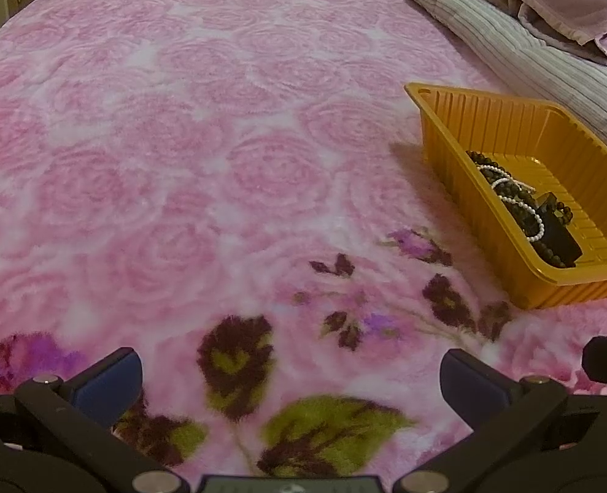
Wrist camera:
how far away is point (555, 138) from the camera in this shot
(Unit: inches)
=> 17.5
which is nearer, the pink rose-patterned blanket near (107, 172) or point (290, 431)
=> point (290, 431)
I want to know how far point (295, 135) is from the camera. (Unit: inches)
=> 16.9
distance from camera to point (426, 9)? (Unit: inches)
=> 33.3
distance from camera to point (553, 248)? (Unit: inches)
=> 12.0
Which of point (162, 251) and point (404, 200) is the camera farther from?
=> point (404, 200)
how far is the pink rose-patterned blanket near (107, 172) from point (553, 248) in real life
(Unit: inches)
=> 13.7
Roughly how far is point (404, 200) from point (162, 251) in the actual scene? (Unit: inches)
=> 7.7
